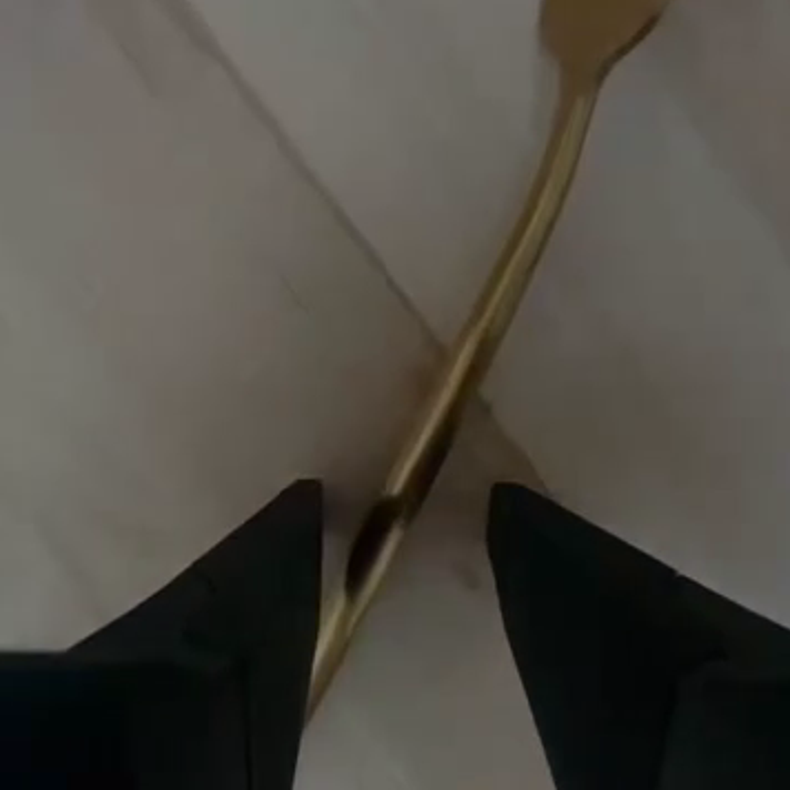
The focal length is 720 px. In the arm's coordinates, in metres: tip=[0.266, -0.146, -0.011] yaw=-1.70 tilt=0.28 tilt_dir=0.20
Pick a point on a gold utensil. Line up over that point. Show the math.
Gold utensil: pixel (473, 358)
Where the gripper would land: (421, 518)
Error right in the image ≈ 0.008 m
Error up in the image ≈ 0.025 m
Image right, in the arm's axes = (cos(yaw), sin(yaw)) = (cos(-1.70), sin(-1.70)) = (-0.129, -0.992)
Image up, in the arm's axes = (-sin(yaw), cos(yaw)) = (0.992, -0.129)
Move = error right * image right + error up * image up = 0.008 * (-0.129, -0.992) + 0.025 * (0.992, -0.129) = (0.024, -0.011) m
Goal = tip + move = (0.266, -0.146) + (0.024, -0.011) = (0.290, -0.157) m
Length of the move = sqrt(0.024^2 + (-0.011)^2) = 0.026 m
Lined up already (within 0.02 m)? 0.026 >= 0.02, so no
